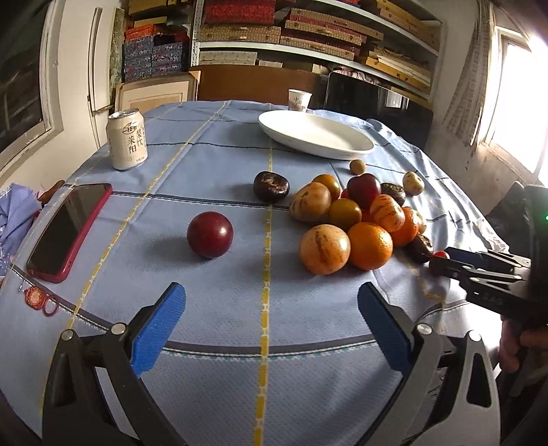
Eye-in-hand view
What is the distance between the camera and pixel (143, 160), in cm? Approximately 28.6 cm.
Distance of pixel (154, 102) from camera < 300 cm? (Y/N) Y
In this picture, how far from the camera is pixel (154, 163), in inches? Its depth is about 11.4 in.
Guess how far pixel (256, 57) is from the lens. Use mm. 1101 mm.
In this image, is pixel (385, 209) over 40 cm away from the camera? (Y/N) N
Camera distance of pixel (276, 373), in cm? That's 10.4 cm.
